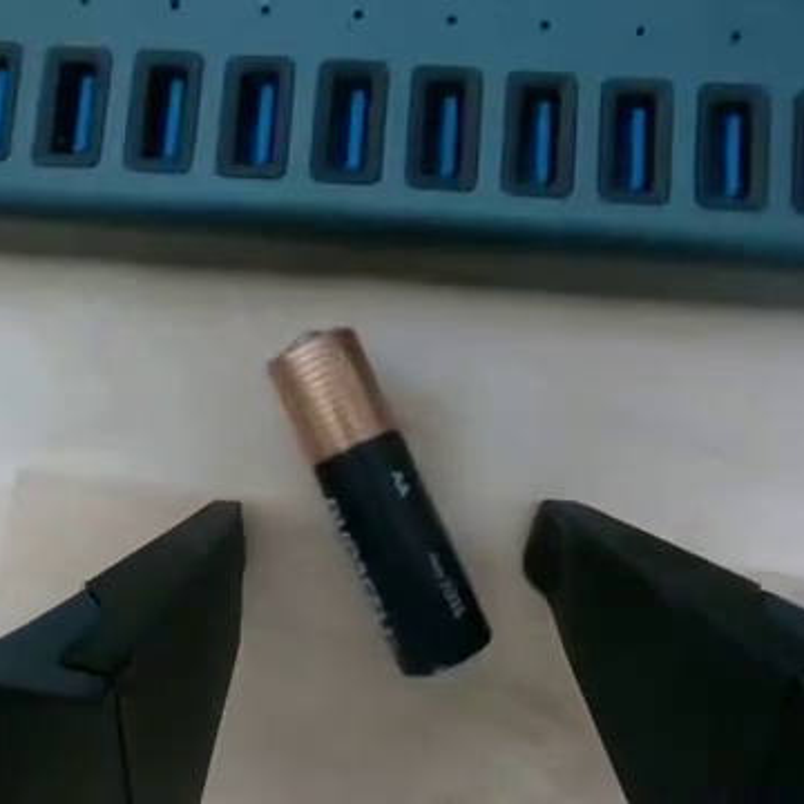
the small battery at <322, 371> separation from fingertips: 3.0 centimeters.
